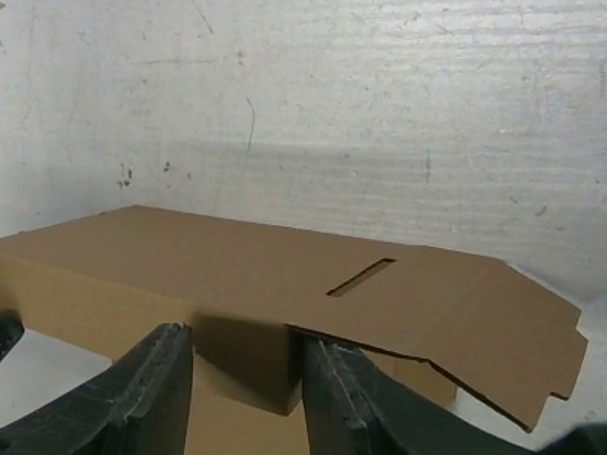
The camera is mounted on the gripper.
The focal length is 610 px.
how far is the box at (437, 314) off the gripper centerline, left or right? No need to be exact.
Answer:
Right by 5 cm
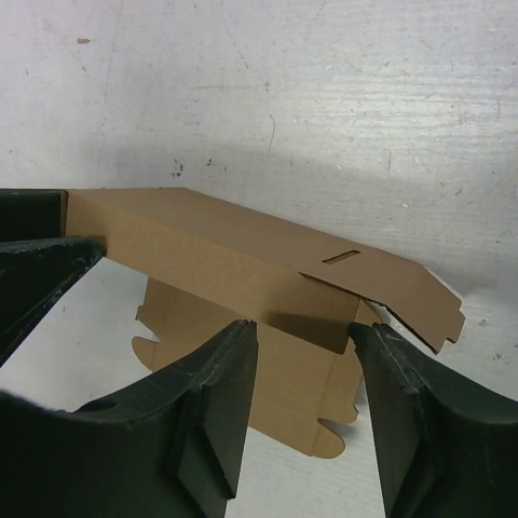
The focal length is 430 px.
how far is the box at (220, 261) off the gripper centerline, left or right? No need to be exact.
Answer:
Left by 3 cm
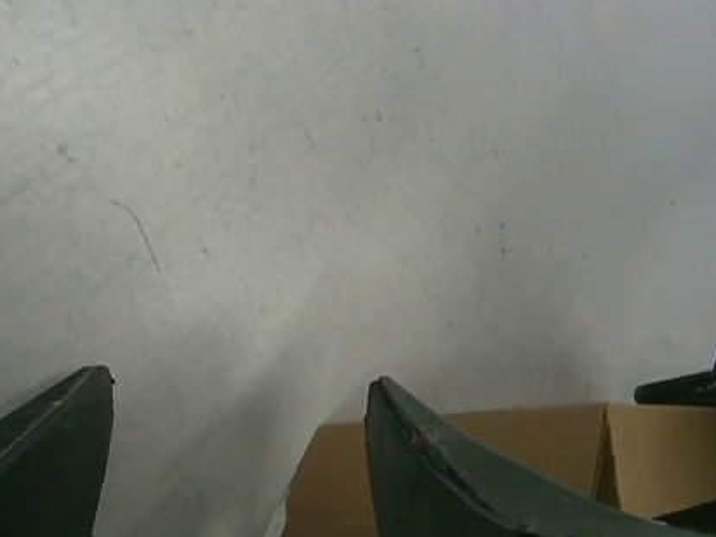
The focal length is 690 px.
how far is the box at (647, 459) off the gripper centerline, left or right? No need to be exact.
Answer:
Right by 9 cm
